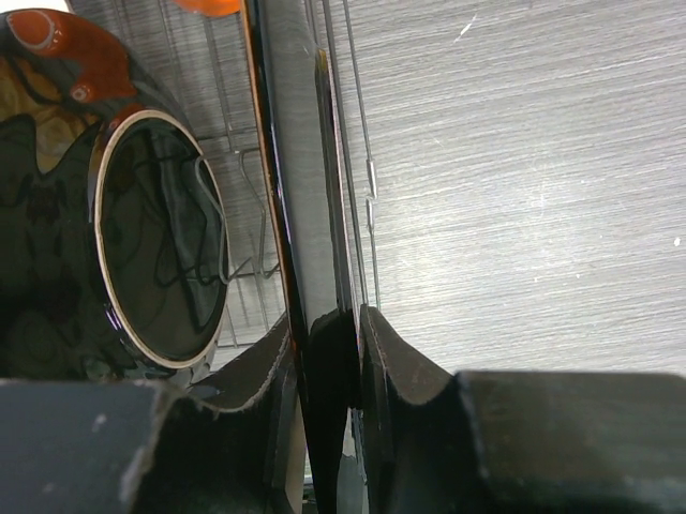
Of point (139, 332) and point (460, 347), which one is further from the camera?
point (460, 347)

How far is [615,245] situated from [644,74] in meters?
0.13

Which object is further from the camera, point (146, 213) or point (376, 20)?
point (376, 20)

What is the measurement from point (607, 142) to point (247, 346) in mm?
336

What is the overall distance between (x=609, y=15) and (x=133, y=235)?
338mm

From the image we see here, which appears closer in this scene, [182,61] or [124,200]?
[124,200]

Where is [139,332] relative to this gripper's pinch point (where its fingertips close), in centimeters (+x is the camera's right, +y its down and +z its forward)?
(-7.9, 1.1, 2.0)

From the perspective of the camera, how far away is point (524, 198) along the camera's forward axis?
1.082 feet

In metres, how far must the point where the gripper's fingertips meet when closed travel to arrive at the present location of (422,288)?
0.22

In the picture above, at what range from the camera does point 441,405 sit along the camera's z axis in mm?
41

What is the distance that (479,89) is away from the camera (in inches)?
12.14

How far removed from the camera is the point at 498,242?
341 mm

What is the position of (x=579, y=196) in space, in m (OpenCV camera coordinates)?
(0.185, -0.049, 0.328)

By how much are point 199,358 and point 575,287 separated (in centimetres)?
30.0

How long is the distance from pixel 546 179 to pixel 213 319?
265 mm

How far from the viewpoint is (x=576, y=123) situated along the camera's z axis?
31.2 centimetres

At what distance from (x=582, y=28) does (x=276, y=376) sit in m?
0.34

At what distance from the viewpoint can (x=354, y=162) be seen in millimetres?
327

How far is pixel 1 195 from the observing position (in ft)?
0.44

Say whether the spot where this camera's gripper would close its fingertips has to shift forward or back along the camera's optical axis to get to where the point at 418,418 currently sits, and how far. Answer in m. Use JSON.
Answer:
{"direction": "back", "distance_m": 0.106}

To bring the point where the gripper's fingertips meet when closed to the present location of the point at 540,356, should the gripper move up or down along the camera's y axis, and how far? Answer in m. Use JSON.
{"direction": "down", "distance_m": 0.067}

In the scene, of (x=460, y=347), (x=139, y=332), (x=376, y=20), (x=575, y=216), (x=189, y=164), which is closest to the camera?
(x=139, y=332)

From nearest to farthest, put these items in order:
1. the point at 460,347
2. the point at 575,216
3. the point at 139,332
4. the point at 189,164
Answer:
the point at 139,332 → the point at 189,164 → the point at 575,216 → the point at 460,347

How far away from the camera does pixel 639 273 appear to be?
0.34 metres

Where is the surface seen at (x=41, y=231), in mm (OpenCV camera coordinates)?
(-100, -9, 138)

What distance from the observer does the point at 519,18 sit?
0.963 ft

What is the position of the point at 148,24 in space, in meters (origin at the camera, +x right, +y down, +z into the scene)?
(-0.143, -0.172, 0.304)
